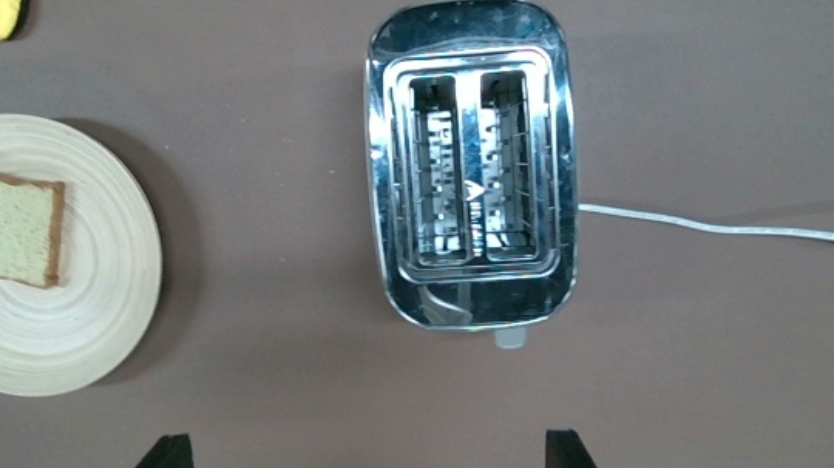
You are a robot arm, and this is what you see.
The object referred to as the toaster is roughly 244mm long.
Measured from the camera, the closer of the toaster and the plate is the toaster.
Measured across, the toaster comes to 154mm.
